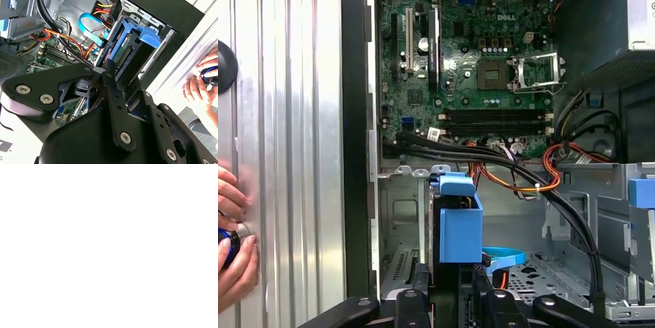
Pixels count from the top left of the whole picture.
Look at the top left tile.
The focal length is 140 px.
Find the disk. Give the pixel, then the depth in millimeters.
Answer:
(123,51), 138 millimeters

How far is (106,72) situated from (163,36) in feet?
0.446

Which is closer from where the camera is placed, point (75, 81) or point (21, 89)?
point (21, 89)

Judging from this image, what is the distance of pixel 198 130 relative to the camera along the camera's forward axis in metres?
0.680

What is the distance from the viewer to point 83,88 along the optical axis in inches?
4.47

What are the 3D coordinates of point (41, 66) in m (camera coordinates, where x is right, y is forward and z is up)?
(-0.195, 0.388, 0.043)

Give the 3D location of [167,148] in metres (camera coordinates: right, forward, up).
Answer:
(0.031, 0.069, -0.035)

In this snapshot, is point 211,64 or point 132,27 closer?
point 132,27

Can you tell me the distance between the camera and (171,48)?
210mm

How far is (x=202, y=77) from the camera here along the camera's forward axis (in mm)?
404

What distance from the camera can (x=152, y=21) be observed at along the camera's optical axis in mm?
196

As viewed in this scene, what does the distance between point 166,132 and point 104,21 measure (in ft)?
0.713

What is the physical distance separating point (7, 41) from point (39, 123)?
0.419 metres

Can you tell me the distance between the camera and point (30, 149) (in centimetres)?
6.3

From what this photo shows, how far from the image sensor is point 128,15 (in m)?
0.202

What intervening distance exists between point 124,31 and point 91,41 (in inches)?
9.95

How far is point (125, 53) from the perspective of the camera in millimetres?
135

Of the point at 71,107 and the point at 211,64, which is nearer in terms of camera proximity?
the point at 211,64
